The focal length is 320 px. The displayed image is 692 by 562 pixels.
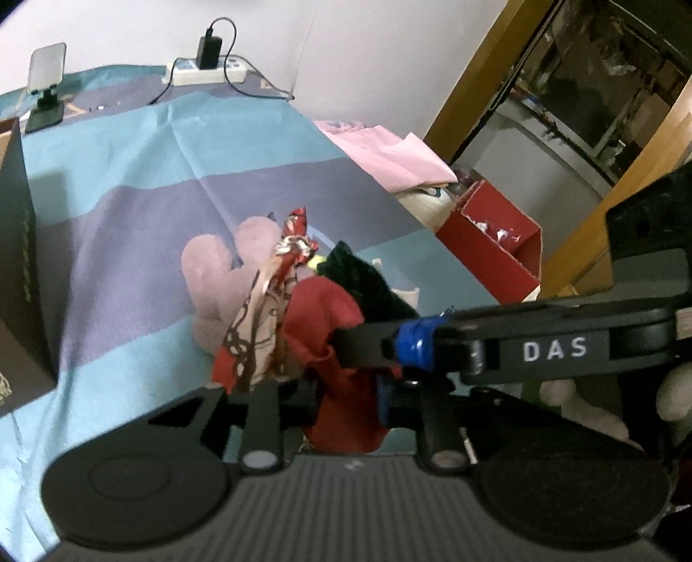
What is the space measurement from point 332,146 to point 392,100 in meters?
0.729

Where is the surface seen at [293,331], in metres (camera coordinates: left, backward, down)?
(0.030, -0.149, 0.021)

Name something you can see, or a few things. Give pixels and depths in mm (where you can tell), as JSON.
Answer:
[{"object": "dark green cloth", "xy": [363, 277]}, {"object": "pink plush", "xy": [216, 277], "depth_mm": 207}, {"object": "red box", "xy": [493, 247], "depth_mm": 477}, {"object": "red cloth", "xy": [329, 329]}, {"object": "red patterned scarf", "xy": [264, 311], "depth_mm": 162}, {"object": "power strip", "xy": [204, 75], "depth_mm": 467}]

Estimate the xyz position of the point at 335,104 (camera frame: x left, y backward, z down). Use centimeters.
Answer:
(6.5, -88.6, -56.6)

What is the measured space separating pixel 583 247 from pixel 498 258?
109.8 cm

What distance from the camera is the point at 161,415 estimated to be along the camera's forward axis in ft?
0.235

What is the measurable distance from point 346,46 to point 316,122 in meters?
0.255

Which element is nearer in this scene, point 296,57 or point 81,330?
point 81,330

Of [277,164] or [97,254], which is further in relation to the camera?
[277,164]

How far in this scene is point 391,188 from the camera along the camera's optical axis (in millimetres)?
599

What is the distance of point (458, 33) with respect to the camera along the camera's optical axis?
2.870 ft

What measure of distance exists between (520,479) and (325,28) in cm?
91.3

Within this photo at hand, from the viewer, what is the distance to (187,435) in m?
0.062

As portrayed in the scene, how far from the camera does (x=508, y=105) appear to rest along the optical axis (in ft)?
5.927

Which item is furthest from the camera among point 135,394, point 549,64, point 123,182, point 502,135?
point 502,135

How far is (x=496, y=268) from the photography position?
488 millimetres

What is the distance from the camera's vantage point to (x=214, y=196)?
307 mm

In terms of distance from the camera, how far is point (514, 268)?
47.3cm
